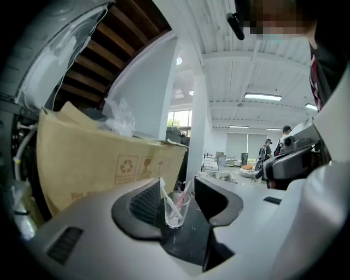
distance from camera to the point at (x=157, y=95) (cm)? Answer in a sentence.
The z-distance from the camera to the point at (x=157, y=95) is 71.4 cm.

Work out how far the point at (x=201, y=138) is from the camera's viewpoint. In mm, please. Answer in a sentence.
Looking through the camera, the point at (x=201, y=138) is about 1354 mm away.

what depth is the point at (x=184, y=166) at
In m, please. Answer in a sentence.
From the viewpoint of this photo, the point at (x=184, y=166) is 1.467 m away.

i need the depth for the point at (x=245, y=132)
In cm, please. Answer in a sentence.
The distance between the lens and the point at (x=245, y=132) is 446.7 cm.

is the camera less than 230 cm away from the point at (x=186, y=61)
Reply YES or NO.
YES

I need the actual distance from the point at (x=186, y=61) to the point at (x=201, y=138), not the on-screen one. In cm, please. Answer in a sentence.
The distance separating the point at (x=186, y=61) and the point at (x=201, y=138) is roughly 160.5 cm.

